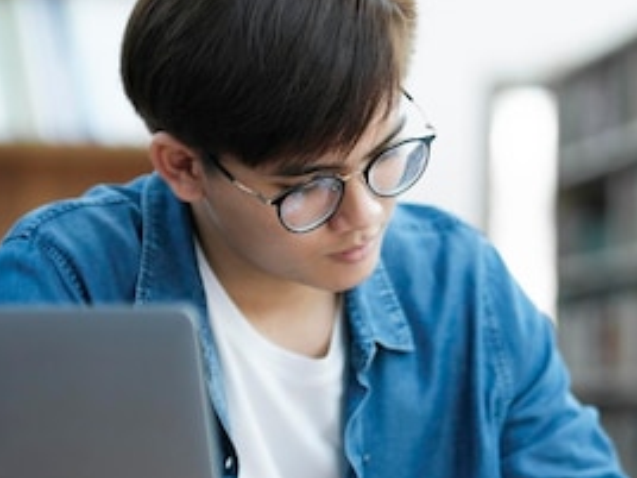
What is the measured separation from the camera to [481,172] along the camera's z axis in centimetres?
780

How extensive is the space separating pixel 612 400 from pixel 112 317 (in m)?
6.07

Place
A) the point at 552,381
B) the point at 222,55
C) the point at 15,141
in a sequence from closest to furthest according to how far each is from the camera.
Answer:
the point at 222,55
the point at 552,381
the point at 15,141

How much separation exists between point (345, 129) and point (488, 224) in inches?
247

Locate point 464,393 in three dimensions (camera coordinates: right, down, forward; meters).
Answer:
(0.13, 0.14, 1.74)

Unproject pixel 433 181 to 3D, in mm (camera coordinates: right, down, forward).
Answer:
(461, -229, 7673)

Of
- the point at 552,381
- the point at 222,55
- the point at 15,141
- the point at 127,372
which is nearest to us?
the point at 127,372

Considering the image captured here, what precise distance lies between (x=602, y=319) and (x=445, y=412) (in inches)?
207

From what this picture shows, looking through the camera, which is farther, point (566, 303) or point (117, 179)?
point (566, 303)

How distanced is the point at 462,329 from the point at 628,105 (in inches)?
193

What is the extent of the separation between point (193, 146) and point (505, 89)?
20.5 ft

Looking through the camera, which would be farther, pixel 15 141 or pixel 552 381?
pixel 15 141

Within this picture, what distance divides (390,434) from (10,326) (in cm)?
70

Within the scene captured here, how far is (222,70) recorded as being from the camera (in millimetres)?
1479

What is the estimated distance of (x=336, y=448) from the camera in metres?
1.68

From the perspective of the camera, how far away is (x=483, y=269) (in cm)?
179

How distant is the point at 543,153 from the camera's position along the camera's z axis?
25.2 feet

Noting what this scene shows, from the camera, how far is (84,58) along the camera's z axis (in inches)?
110

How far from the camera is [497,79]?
773 centimetres

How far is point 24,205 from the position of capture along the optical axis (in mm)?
3021

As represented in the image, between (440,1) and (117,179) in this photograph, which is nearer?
(117,179)

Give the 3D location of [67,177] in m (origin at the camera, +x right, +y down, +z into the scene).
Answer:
(-0.39, -0.10, 3.00)

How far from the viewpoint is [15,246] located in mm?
1596
